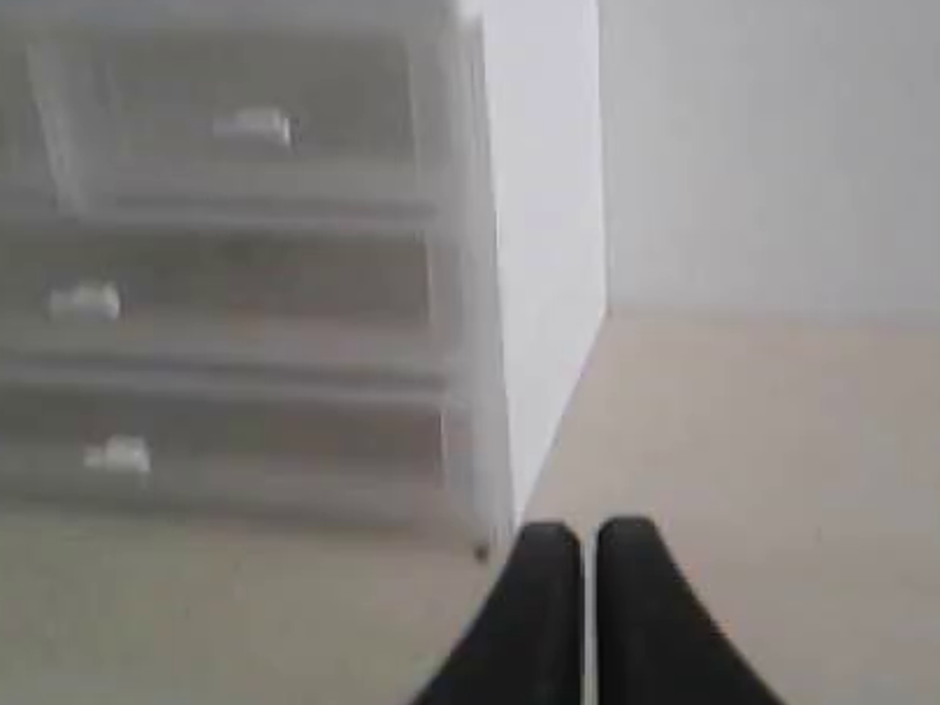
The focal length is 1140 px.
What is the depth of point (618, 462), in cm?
55.1
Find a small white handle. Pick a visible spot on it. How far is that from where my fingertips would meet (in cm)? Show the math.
Where the fingertips would meet: at (590, 594), depth: about 12.0 cm
Small white handle: at (256, 121), depth: about 44.6 cm
Ahead = object depth - fingertip depth = 44.6 - 12.0 = 32.6 cm
Right of the fingertips: about -13.1 cm
Down from the fingertips: about -9.8 cm
Total distance = sqrt(ahead^2 + right^2 + down^2) = sqrt(32.6^2 + (-13.1)^2 + (-9.8)^2) = 36.5 cm
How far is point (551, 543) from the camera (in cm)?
11.0
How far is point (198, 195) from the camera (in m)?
0.46
